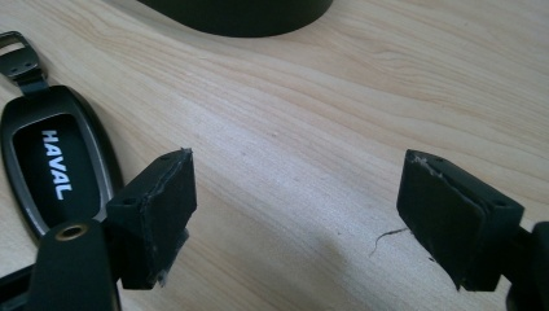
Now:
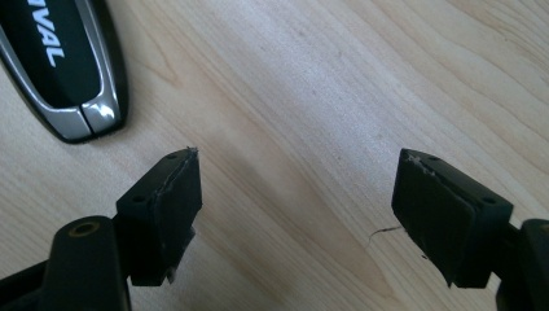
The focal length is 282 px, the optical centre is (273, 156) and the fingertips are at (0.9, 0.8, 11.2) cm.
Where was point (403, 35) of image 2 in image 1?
[358, 120]
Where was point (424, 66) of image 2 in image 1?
[386, 138]
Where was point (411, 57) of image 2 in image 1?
[372, 134]
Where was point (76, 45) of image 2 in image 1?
[83, 177]
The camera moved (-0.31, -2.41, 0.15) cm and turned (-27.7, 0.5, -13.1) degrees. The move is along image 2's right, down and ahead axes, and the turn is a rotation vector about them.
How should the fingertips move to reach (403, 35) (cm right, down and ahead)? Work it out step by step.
Match in image 1: (358, 120)
Lens distortion: small
With the camera's turn undone = (358, 120) rotated by (27.7, -0.5, 13.1) degrees = (395, -13)
Shift in y = -13 - 35 = -48 px
Pixels from centre = -13 - 156 = -169 px
Depth = (focal length * move down - pixels from centre * move ahead) / shift = (282 * (-2.41) - (-169) * 0.15) / (-48) = (-679.62 - (-25.35)) / (-48) = -654.27 / (-48) = 13.6 cm
Right of the camera = (x - centre x) * depth / focal length = (403 - 273) * 13.6 / 282 = 6.3 cm
Down from the camera = (y - centre y) * depth / focal length = (35 - 156) * 13.6 / 282 = -5.8 cm
From the fingertips = (right, down, depth) - fingertips = (6.3, -5.8, 13.6) - (0.9, 0.8, 11.2) = (5.4, -6.6, 2.4) cm
Would closing now pinch that exact spot? no
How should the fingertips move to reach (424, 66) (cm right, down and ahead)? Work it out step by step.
Match in image 1: (386, 138)
Lens distortion: small
With the camera's turn undone = (386, 138) rotated by (27.7, -0.5, 13.1) degrees = (417, 18)
Shift in y = 18 - 66 = -48 px
Pixels from centre = 18 - 156 = -138 px
Depth = (focal length * move down - pixels from centre * move ahead) / shift = (282 * (-2.41) - (-138) * 0.15) / (-48) = (-679.62 - (-20.7)) / (-48) = -658.92 / (-48) = 13.7 cm
Right of the camera = (x - centre x) * depth / focal length = (424 - 273) * 13.7 / 282 = 7.3 cm
Down from the camera = (y - centre y) * depth / focal length = (66 - 156) * 13.7 / 282 = -4.4 cm
From the fingertips = (right, down, depth) - fingertips = (7.3, -4.4, 13.7) - (0.9, 0.8, 11.2) = (6.4, -5.2, 2.5) cm
Would closing now pinch that exact spot? no
